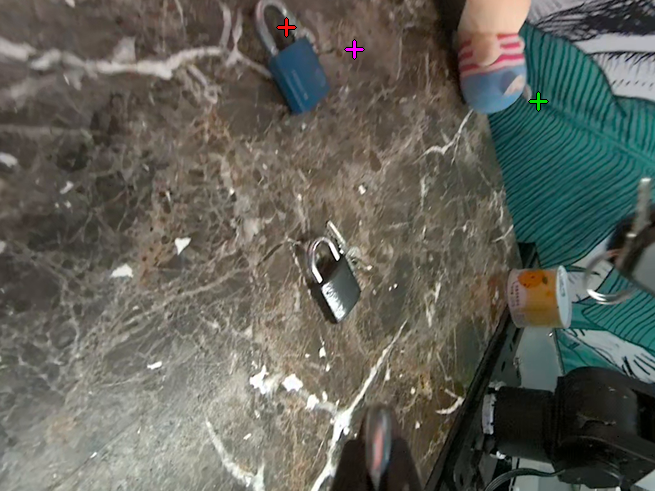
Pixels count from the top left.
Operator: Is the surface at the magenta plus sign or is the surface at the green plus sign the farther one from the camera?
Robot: surface at the green plus sign
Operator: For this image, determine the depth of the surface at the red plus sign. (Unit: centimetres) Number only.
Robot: 26.1
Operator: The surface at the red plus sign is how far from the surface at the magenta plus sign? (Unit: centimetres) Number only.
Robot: 8.0
